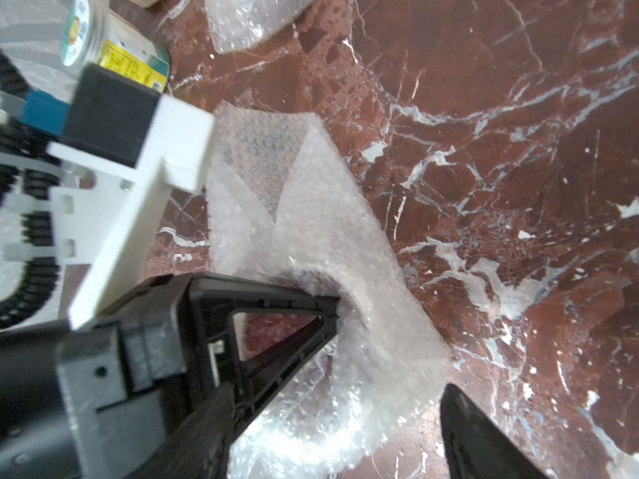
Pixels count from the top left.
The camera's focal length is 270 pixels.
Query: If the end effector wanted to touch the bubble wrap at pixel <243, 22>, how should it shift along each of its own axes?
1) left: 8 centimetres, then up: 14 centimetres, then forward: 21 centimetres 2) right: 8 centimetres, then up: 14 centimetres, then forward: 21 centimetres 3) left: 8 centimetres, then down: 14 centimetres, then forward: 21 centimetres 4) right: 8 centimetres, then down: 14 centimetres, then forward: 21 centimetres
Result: 1
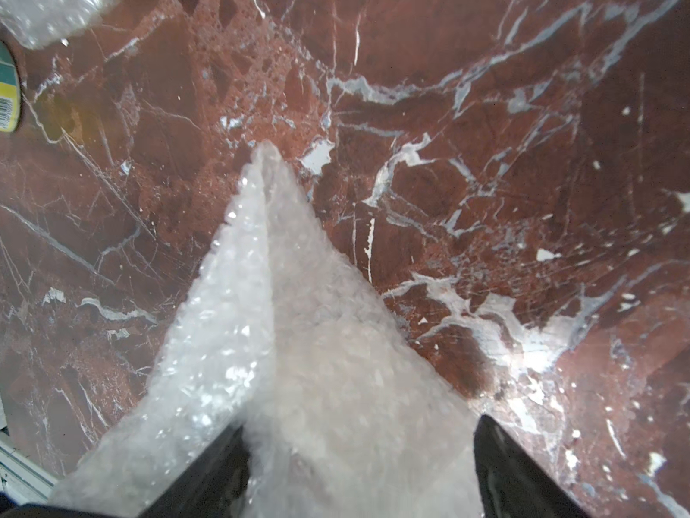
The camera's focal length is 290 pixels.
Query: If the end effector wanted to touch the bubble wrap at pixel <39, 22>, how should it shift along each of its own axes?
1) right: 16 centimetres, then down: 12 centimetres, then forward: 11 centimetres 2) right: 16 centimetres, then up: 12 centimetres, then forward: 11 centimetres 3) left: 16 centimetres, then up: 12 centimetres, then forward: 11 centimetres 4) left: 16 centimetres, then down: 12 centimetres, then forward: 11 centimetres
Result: 3
